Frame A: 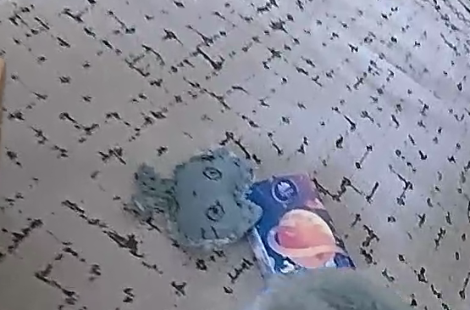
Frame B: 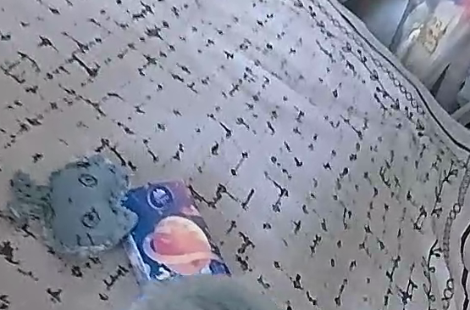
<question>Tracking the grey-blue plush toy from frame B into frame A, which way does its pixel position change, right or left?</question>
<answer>Right</answer>
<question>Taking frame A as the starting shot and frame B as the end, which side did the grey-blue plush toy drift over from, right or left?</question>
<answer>Right</answer>
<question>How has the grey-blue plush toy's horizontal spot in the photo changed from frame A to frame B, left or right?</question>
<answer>Left</answer>
